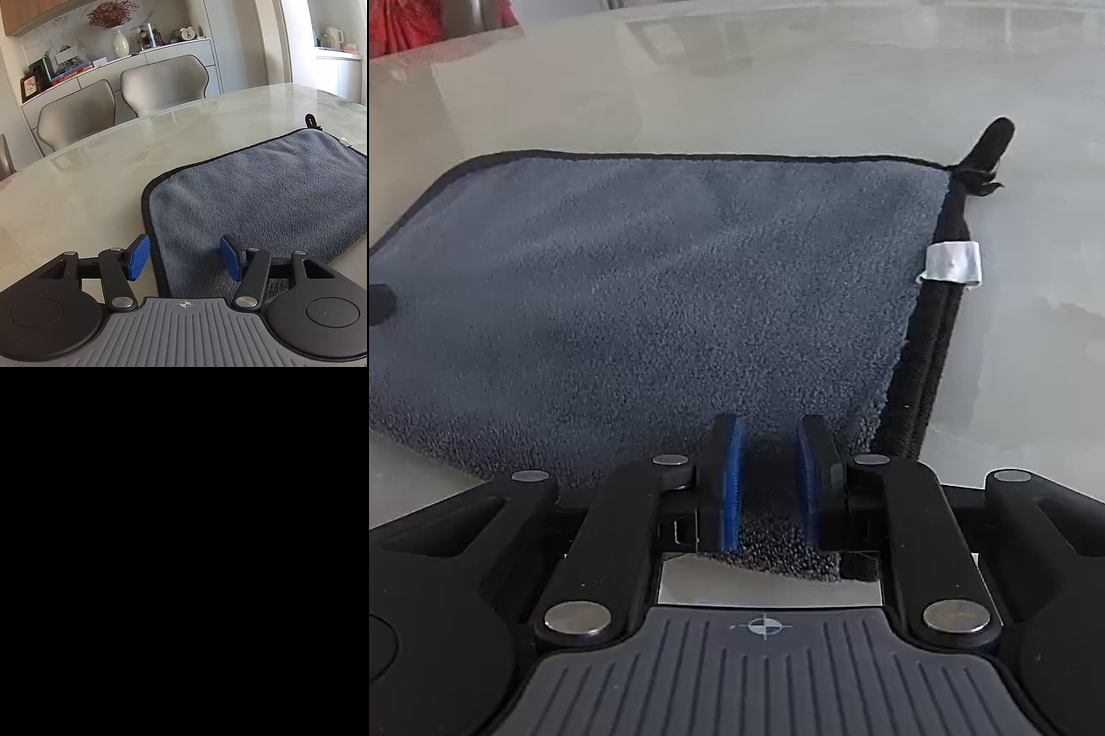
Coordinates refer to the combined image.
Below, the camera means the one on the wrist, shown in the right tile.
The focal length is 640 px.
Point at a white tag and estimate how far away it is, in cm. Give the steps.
Pixel: (955, 264)
Opposite edges: (926, 257), (981, 265)
Span in pixels = sqrt((981 - 926)^2 + (265 - 257)^2) = 56 px
True span: about 1.9 cm
Depth = focal length * true span / span in pixels = 640 * 1.9 / 56 = 21.7 cm
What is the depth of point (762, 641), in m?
0.053
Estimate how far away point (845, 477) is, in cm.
10.1
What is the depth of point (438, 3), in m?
1.131
